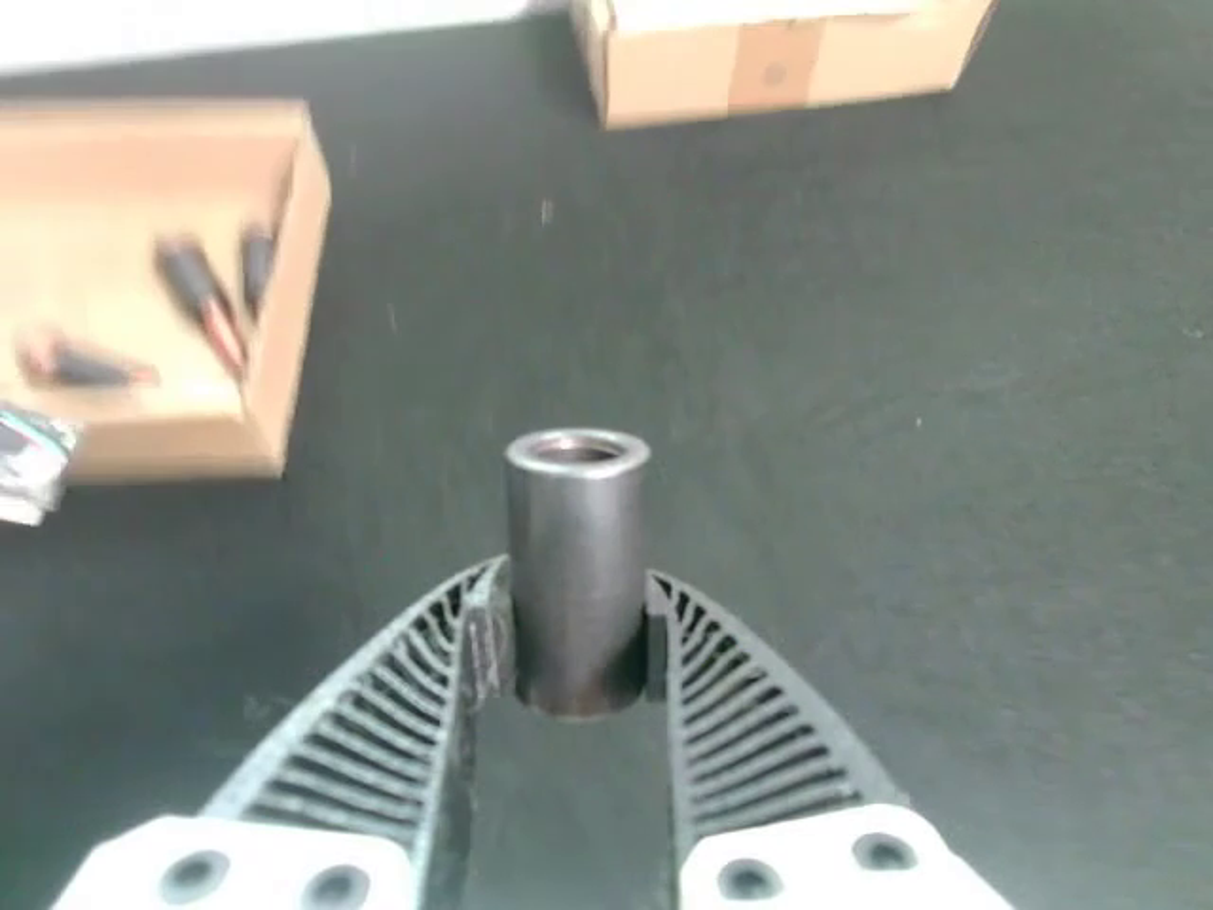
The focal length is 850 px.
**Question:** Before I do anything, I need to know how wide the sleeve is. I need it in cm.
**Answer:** 1.9

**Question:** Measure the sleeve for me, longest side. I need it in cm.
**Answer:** 4.2

